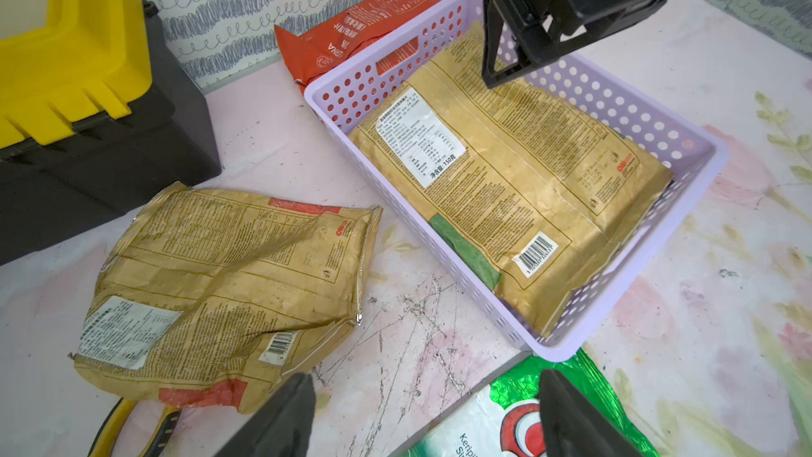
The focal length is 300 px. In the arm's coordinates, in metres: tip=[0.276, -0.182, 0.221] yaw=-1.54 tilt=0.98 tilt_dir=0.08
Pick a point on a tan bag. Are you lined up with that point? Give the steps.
Tan bag: at (229, 297)
Spot straight below the gripper: (443, 394)
Gap right in the image ≈ -0.192 m
Gap up in the image ≈ 0.072 m
Image right, in the arm's axes = (cos(yaw), sin(yaw)) = (cos(-1.54), sin(-1.54)) = (0.031, -1.000)
Image up, in the arm's axes = (-sin(yaw), cos(yaw)) = (1.000, 0.031)
Move = gap right × image right + gap up × image up = -0.192 × (0.031, -1.000) + 0.072 × (1.000, 0.031) = (0.066, 0.194) m
Target = tip + move = (0.276, -0.182) + (0.066, 0.194) = (0.342, 0.012) m
Distance to move = √(0.066² + 0.194²) = 0.205 m
Lined up (within 0.02 m)? 0.205 ≥ 0.02, so no
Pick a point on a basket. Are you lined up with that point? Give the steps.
Basket: at (355, 87)
Spot straight below the gripper: (443, 394)
Gap right in the image ≈ -0.096 m
Gap up in the image ≈ 0.300 m
Image right, in the arm's axes = (cos(yaw), sin(yaw)) = (cos(-1.54), sin(-1.54)) = (0.031, -1.000)
Image up, in the arm's axes = (-sin(yaw), cos(yaw)) = (1.000, 0.031)
Move = gap right × image right + gap up × image up = -0.096 × (0.031, -1.000) + 0.300 × (1.000, 0.031) = (0.297, 0.105) m
Target = tip + move = (0.276, -0.182) + (0.297, 0.105) = (0.573, -0.077) m
Distance to move = √(0.297² + 0.105²) = 0.315 m
Lined up (within 0.02 m)? 0.315 ≥ 0.02, so no
